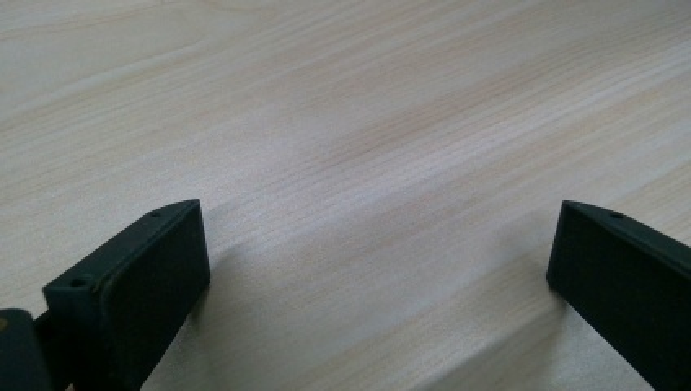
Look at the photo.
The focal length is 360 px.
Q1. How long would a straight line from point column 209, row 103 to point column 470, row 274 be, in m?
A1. That's roughly 0.102 metres.

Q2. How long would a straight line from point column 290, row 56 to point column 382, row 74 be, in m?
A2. That's roughly 0.035 metres.

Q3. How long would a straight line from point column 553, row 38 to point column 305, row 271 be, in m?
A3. That's roughly 0.131 metres.

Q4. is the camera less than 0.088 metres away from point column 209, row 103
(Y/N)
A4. N

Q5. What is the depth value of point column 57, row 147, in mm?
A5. Somewhere near 116 millimetres.

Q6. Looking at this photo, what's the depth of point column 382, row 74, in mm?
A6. I'd estimate 130 millimetres.

